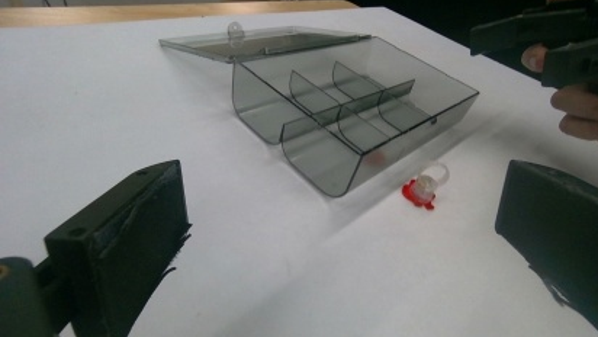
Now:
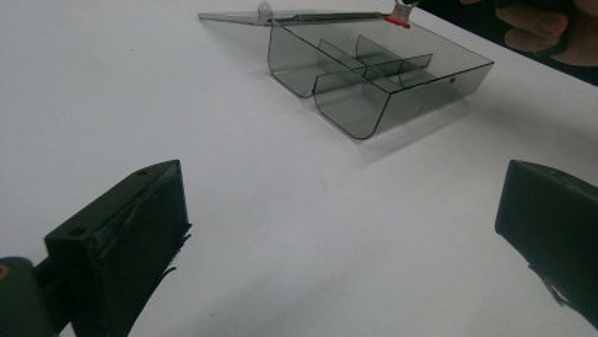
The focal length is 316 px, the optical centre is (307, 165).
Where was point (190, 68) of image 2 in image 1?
[144, 113]
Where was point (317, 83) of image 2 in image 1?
[284, 132]
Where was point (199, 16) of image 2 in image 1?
[160, 43]
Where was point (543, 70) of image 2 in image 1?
[531, 84]
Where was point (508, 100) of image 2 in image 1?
[496, 126]
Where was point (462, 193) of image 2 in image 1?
[445, 257]
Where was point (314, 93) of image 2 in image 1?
[281, 141]
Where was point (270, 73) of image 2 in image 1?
[236, 113]
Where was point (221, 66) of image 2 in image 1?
[180, 106]
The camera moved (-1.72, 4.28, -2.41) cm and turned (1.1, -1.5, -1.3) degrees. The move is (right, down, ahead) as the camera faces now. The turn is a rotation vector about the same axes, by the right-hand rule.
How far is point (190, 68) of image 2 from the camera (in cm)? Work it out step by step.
Same point in image 1: (144, 113)
Lens distortion: small
With the camera's turn undone = (144, 113) rotated by (-1.1, 1.5, 1.3) degrees = (156, 116)
Disparity in y = 116 − 68 = 48 px
Pixels from centre = 116 − 165 = -49 px
Depth = (focal length × move down − pixels from centre × move ahead) / disparity = (316 × 4.28 − (-49) × (-2.41)) / 48 = (1352.48 − 118.09) / 48 = 1234.39 / 48 = 25.7 cm
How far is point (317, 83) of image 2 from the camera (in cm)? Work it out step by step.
Same point in image 1: (284, 132)
Lens distortion: small
With the camera's turn undone = (284, 132) rotated by (-1.1, 1.5, 1.3) degrees = (293, 138)
Disparity in y = 138 − 83 = 55 px
Pixels from centre = 138 − 165 = -27 px
Depth = (focal length × move down − pixels from centre × move ahead) / disparity = (316 × 4.28 − (-27) × (-2.41)) / 55 = (1352.48 − 65.07) / 55 = 1287.41 / 55 = 23.4 cm
